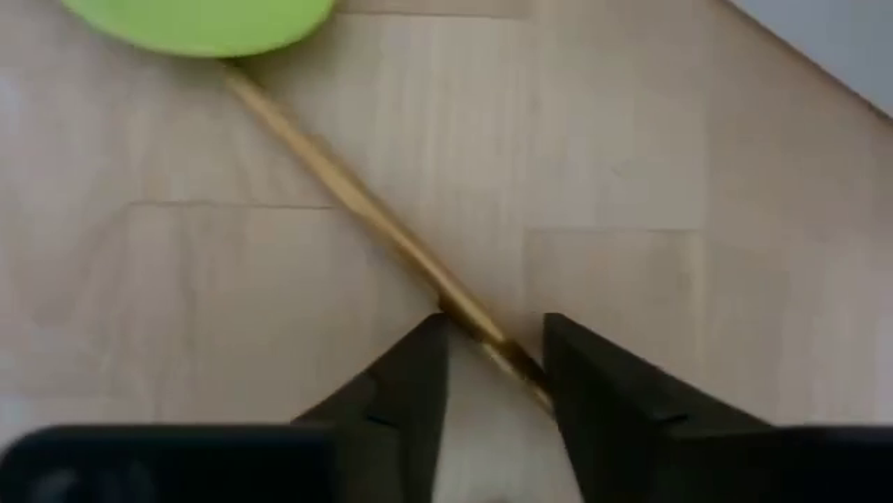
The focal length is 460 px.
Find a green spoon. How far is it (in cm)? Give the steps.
Location: (205, 28)
Edges: (96, 28), (313, 28)
Apparent size = 313 - 96 = 217 px
Actual size: about 4.1 cm
Distance = focal length * actual size / apparent size = 460 * 4.1 / 217 = 8.7 cm
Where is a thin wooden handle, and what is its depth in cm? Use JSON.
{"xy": [461, 305], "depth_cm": 10.0}
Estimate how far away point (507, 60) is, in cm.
10.0
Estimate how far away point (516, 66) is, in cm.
10.0
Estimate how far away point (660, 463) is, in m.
0.057
